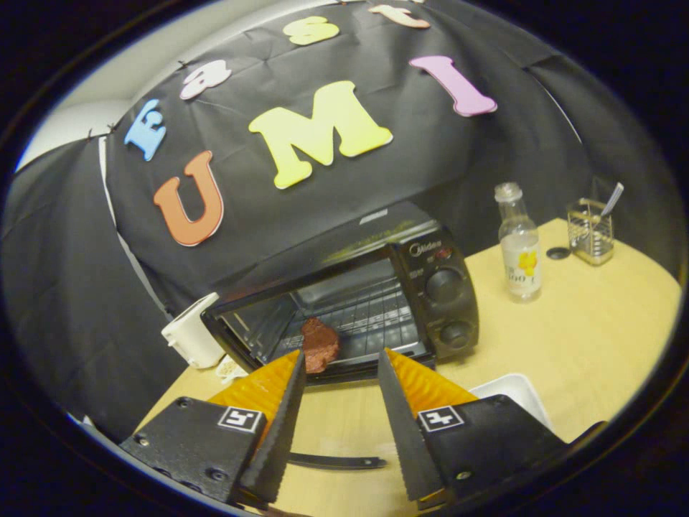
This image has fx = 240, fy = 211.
- Work out how far the spot at pixel (323, 320) is from the camera's viewpoint. In centimetres, please.
- It's 46 cm away.
- Camera-to-spot at pixel (235, 388) range in centimetres?
- About 9 cm.
- Would you say the spot at pixel (347, 393) is behind the spot at pixel (486, 230), depth-wise, from the camera's view?
- No.
- Where along the depth axis is the spot at pixel (181, 311), counting from the camera in centimetres?
- Approximately 81 cm.
- So how far away from us is the spot at pixel (506, 166) in this picture in centimetres?
- The spot at pixel (506, 166) sits about 50 cm away.
- Give me the depth of the spot at pixel (187, 240). In centimetres, please.
- Maybe 70 cm.
